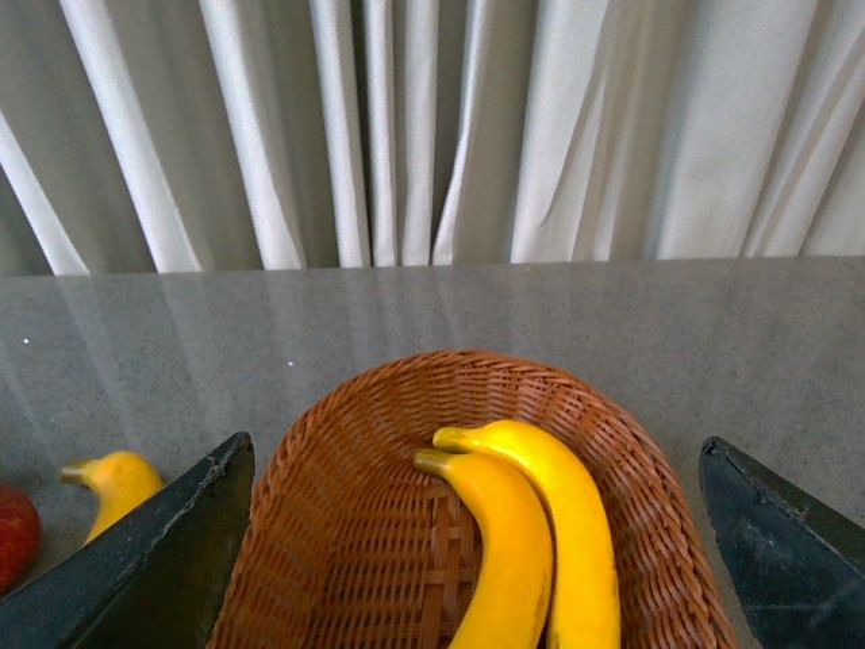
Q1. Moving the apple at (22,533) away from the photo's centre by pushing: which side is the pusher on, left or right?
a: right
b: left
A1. a: right

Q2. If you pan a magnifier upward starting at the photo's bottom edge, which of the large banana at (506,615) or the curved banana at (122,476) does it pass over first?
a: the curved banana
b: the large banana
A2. b: the large banana

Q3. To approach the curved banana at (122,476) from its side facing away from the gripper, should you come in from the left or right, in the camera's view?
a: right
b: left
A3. b: left

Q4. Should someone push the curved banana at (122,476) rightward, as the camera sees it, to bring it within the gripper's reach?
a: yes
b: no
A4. a: yes

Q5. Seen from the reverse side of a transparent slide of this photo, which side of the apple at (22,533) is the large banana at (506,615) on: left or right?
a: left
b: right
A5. a: left

